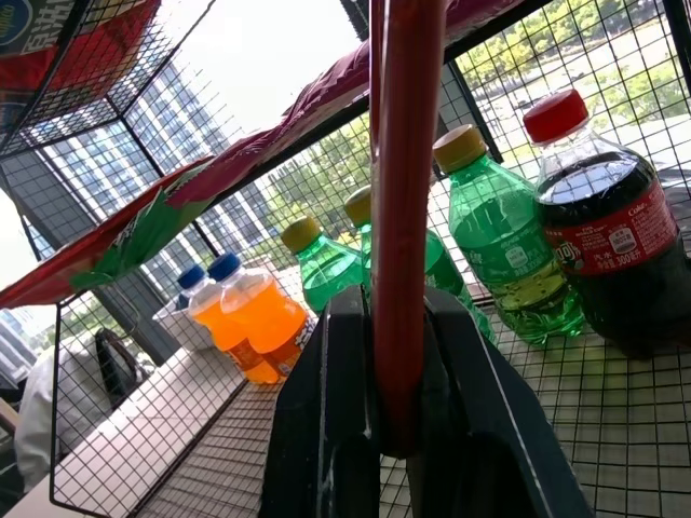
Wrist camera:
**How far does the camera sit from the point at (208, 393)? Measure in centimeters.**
It's about 56.3 cm away.

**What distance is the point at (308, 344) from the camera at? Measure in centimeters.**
7.2 cm.

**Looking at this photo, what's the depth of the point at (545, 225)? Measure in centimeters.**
Somewhere near 24.0 cm.

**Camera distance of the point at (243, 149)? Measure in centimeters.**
14.9 cm, roughly.

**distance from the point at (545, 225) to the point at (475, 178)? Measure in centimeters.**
Approximately 5.2 cm.

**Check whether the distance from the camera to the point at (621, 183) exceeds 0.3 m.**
No.

